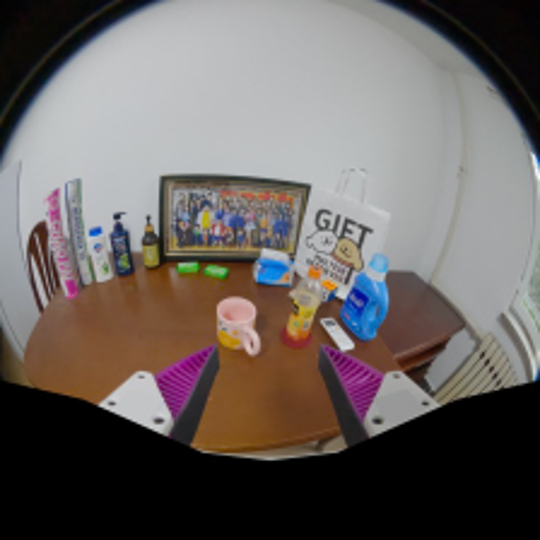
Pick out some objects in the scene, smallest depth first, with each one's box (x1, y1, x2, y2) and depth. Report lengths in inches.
1. bottle with orange cap: [282, 265, 323, 347], 18.7 in
2. white bottle: [87, 227, 113, 282], 21.2 in
3. pink mug: [217, 297, 260, 357], 21.9 in
4. blue detergent bottle: [340, 253, 388, 340], 22.0 in
5. dark blue pump bottle: [111, 212, 135, 277], 23.5 in
6. white remote control: [321, 318, 354, 352], 23.5 in
7. white gift bag: [294, 169, 391, 299], 27.2 in
8. brown pump bottle: [142, 215, 162, 268], 27.3 in
9. green small box: [205, 265, 229, 280], 30.2 in
10. blue tissue pack: [253, 258, 294, 287], 30.5 in
11. framed group photo: [159, 176, 311, 260], 31.4 in

